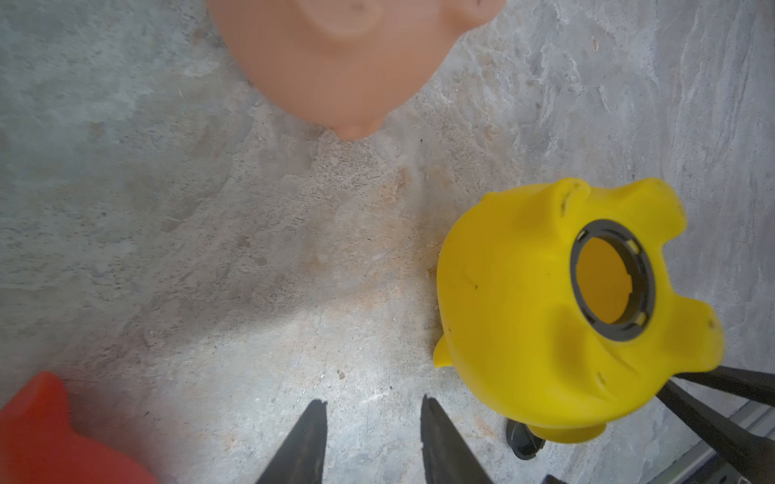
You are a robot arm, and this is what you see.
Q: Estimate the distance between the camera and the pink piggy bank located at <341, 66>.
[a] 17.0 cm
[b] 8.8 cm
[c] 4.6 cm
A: [b]
